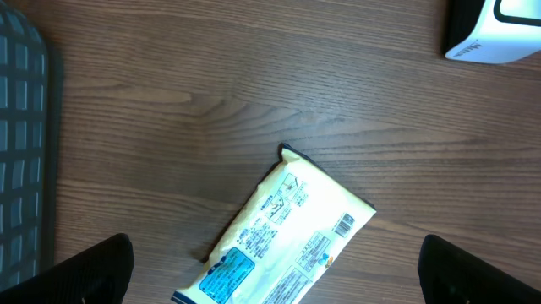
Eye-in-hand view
tool tip to the grey slatted basket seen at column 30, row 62, distance please
No need to be exact.
Answer:
30 centimeters
Relative to the gripper, how far over to the left or right is the snack packet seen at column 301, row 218? No need to be exact.
Answer:
Right 3 centimeters
How far should I advance the hand so its fingertips are level with the barcode? No need to be exact.
Answer:
17 centimeters
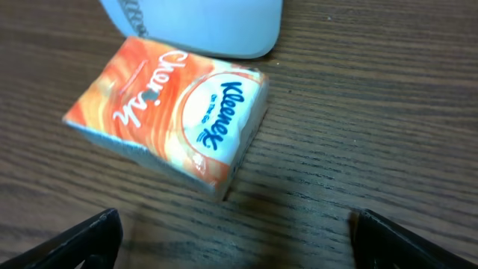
tool tip to the orange Kleenex tissue pack, distance please
No need to be exact.
Answer:
5 centimeters
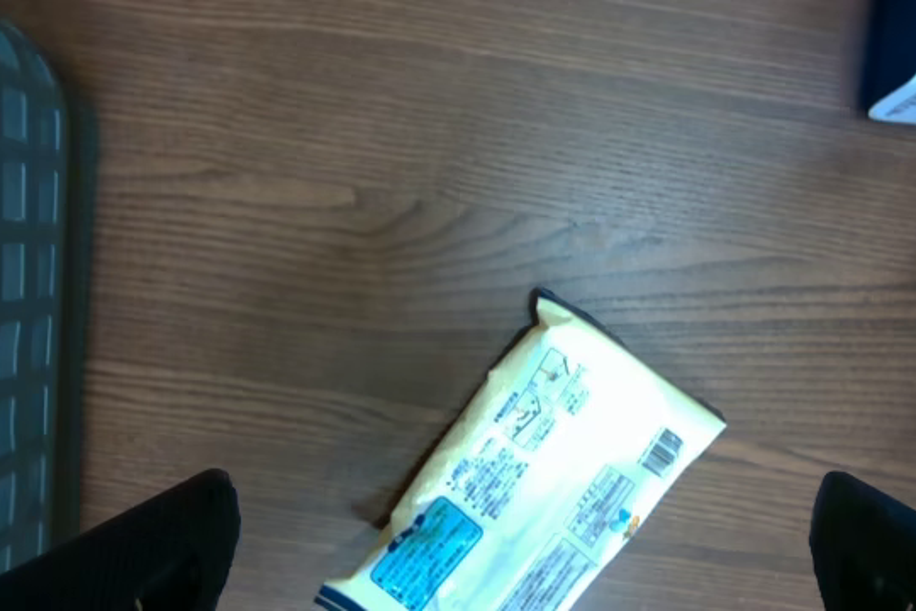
tool tip to the snack packet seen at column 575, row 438, distance please
No need to be exact.
Answer:
23 centimeters
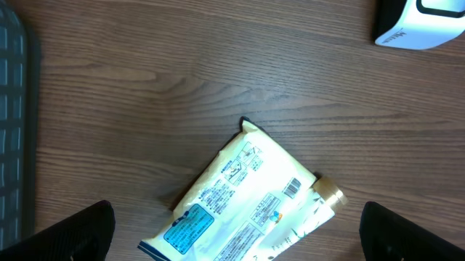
tool tip to the packet, distance please
No need to be exact.
Answer:
23 centimeters
